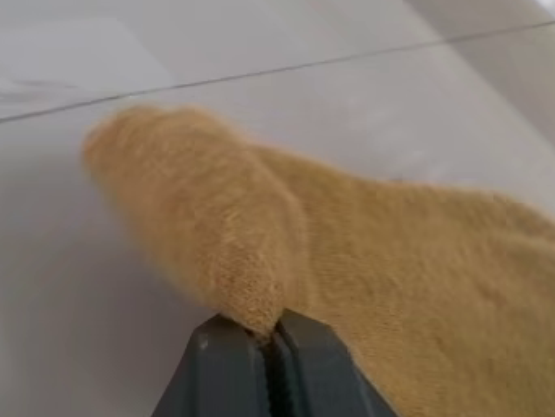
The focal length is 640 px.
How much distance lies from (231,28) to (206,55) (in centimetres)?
2.8

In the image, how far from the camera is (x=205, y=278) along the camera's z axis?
9.4 cm

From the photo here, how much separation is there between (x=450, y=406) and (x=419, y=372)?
10 mm

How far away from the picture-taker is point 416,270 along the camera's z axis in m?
0.157

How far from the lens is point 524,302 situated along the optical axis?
0.566 ft

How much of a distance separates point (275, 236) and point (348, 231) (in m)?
0.048

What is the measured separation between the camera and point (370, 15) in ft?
1.076

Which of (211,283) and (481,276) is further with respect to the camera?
(481,276)

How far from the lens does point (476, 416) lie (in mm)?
145

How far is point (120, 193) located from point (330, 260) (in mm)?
46

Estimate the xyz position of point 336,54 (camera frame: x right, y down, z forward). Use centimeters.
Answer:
(2.4, -6.3, 27.8)

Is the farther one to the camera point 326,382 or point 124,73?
point 124,73

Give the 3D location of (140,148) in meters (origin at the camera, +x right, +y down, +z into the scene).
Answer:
(-0.026, -0.011, 0.120)

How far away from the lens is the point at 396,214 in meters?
0.163

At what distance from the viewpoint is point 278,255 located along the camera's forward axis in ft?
0.318

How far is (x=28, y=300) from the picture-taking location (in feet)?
0.389

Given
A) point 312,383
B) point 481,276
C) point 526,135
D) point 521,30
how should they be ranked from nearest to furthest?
point 312,383
point 481,276
point 526,135
point 521,30

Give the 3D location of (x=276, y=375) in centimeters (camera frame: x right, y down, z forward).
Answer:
(0.0, 2.1, 7.8)

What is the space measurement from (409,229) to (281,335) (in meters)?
0.087

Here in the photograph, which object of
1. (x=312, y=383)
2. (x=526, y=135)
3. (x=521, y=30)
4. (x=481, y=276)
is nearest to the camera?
(x=312, y=383)

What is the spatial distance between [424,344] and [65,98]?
111 mm

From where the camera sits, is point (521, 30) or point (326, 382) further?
point (521, 30)

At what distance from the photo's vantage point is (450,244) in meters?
0.171
